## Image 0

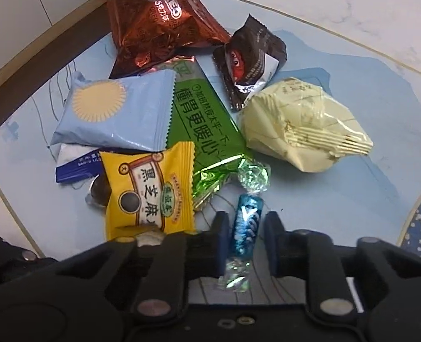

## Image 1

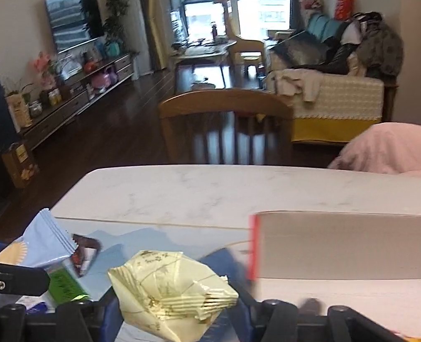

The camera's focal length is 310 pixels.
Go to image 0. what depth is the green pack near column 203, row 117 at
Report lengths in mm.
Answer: About 189mm.
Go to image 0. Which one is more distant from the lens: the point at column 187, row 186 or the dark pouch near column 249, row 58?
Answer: The dark pouch near column 249, row 58.
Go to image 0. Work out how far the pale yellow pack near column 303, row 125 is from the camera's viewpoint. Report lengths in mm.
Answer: About 143mm.
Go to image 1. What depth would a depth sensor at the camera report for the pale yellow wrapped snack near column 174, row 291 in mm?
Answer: About 113mm.
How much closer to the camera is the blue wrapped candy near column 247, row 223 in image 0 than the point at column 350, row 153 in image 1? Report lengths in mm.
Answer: 650mm.
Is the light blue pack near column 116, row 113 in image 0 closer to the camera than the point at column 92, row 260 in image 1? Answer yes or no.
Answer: Yes.
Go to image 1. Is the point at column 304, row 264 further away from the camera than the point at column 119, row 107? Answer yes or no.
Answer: No.
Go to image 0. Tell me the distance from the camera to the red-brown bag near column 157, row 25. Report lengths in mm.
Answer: About 213mm.
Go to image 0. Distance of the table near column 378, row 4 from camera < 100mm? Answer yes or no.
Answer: No.
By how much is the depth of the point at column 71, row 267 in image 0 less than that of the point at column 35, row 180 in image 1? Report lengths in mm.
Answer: 2106mm.
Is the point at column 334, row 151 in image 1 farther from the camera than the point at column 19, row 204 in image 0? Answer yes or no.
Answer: Yes.
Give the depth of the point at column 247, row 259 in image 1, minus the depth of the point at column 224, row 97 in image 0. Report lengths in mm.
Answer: 196mm.
